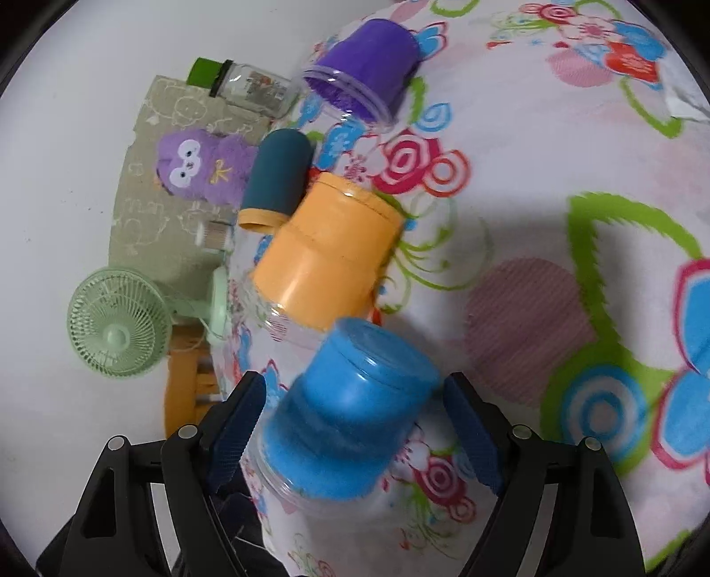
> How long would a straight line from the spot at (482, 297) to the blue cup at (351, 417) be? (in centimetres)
Roughly 7.5cm
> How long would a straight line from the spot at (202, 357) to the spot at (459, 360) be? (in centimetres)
Roughly 72.4cm
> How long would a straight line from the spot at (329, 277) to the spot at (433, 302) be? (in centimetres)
Roughly 5.2cm
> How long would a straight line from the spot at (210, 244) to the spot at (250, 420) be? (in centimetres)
Roughly 51.9cm
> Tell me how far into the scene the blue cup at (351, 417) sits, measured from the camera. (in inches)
Roughly 3.8in
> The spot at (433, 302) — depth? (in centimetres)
Roughly 13.1cm
